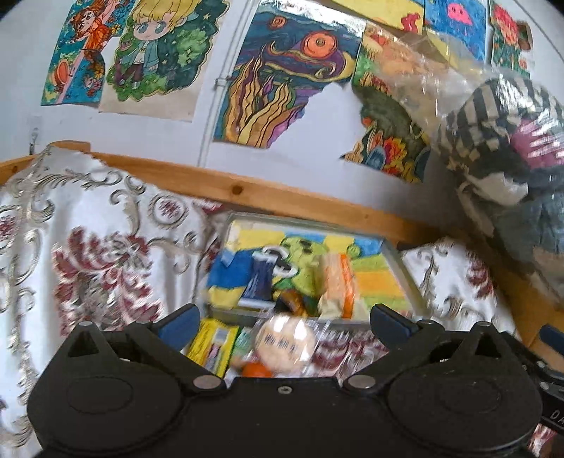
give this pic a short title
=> packets and a tray on patterned cloth
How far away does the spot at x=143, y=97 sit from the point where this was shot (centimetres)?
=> ~46.7 centimetres.
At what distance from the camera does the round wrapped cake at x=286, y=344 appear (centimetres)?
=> ~30.0 centimetres.
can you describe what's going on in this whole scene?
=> a black gripper is reaching over a patterned white and dark red cloth, where a shallow colourful box holds a few packaged items. a yellow packet and a round pale item in clear wrapping sit just in front of the box. bright drawings hang on the wall behind, and there's some bunched-up plastic on the right.
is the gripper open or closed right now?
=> open
